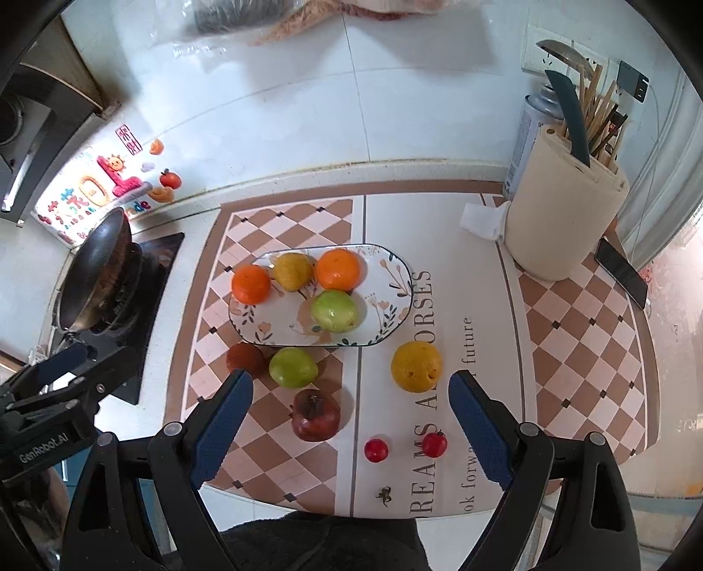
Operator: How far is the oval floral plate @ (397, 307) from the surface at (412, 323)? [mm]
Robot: 32 mm
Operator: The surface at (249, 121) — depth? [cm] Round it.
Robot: 38 cm
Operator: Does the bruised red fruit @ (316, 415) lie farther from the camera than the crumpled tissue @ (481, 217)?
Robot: no
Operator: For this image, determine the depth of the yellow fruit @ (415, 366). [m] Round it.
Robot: 0.29 m
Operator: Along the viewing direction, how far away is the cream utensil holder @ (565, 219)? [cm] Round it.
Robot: 25 cm
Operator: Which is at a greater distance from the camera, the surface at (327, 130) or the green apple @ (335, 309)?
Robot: the surface at (327, 130)
